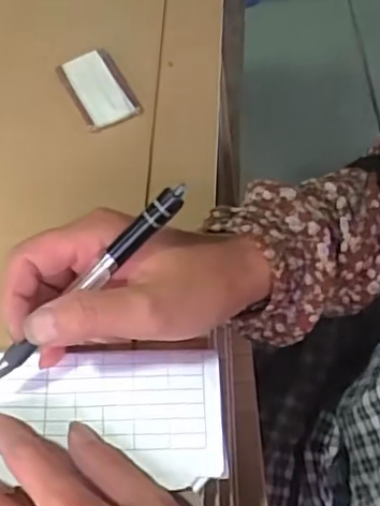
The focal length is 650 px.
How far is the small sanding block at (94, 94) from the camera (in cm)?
45.8
